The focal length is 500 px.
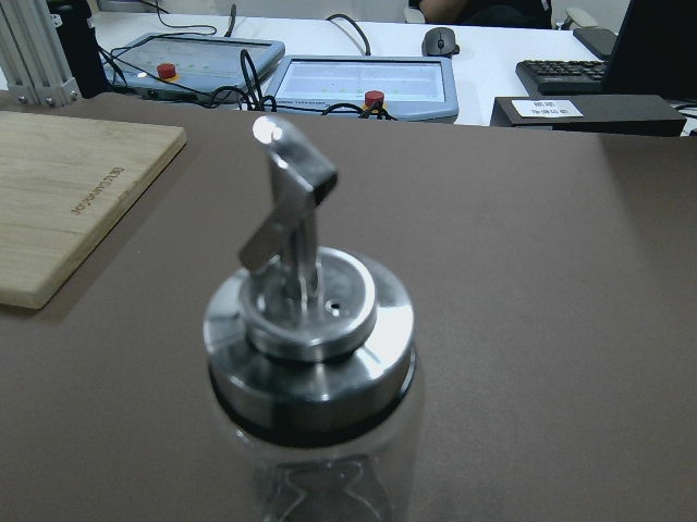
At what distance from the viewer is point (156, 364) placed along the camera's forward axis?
30.9 centimetres

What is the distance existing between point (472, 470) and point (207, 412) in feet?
0.48

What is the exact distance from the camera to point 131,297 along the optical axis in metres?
0.35

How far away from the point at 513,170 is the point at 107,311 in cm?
36.8

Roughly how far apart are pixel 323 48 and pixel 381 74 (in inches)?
8.99

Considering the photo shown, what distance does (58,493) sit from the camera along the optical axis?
25.1 cm

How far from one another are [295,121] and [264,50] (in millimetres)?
428

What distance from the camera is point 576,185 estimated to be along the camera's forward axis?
0.46 meters

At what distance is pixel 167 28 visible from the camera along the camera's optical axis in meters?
1.10

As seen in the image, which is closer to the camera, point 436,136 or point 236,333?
point 236,333

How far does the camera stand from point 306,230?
10.4 cm

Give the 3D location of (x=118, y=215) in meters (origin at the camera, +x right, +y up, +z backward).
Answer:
(-0.189, 0.036, -0.412)

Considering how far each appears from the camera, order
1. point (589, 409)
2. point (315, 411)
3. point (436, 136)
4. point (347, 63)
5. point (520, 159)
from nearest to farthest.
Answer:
point (315, 411) → point (589, 409) → point (520, 159) → point (436, 136) → point (347, 63)

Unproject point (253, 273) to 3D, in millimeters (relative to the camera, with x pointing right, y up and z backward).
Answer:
(-23, -3, -120)

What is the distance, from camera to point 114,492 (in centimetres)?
25.1

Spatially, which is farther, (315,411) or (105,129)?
(105,129)

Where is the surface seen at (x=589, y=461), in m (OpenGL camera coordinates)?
(0.126, -0.106, -0.263)

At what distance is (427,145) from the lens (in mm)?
513

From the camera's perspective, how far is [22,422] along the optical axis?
27.9cm

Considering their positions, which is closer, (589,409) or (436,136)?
(589,409)

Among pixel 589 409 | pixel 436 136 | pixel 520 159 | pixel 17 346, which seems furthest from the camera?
pixel 436 136

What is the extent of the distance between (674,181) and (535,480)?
0.34 m

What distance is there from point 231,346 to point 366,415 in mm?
35
